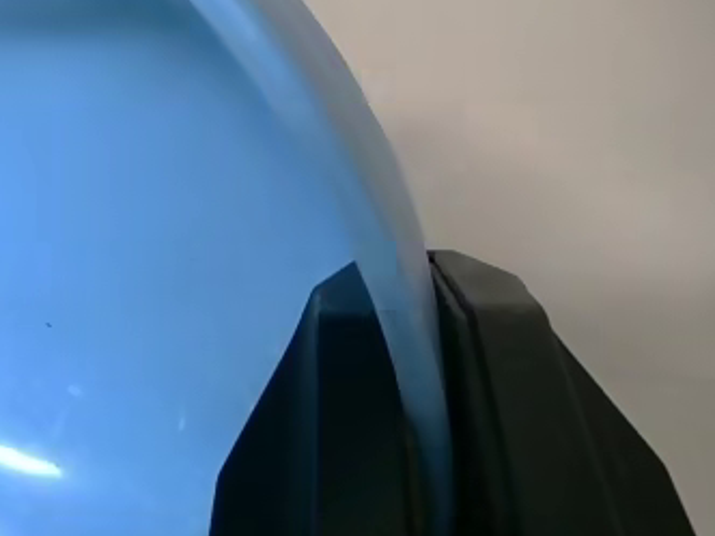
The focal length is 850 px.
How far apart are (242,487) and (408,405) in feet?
0.050

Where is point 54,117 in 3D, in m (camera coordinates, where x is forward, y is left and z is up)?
(0.119, 0.043, 0.022)

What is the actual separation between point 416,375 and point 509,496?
13 mm

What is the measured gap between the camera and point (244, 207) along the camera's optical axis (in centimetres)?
11.0

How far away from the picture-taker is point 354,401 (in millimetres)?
67

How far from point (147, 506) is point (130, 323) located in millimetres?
31

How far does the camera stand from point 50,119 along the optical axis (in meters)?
0.119

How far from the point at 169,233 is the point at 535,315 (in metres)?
0.062

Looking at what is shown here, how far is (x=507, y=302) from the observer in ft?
0.248

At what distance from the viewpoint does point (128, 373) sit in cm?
13.5

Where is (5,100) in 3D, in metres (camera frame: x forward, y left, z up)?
(0.121, 0.051, 0.025)

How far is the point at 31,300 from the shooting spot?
0.136 m

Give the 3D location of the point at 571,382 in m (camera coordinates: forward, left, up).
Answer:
(0.070, -0.017, -0.009)

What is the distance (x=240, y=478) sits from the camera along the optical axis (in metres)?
0.065

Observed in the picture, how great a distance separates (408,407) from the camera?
0.234 feet

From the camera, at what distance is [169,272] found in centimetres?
12.2

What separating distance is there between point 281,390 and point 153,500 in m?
0.079
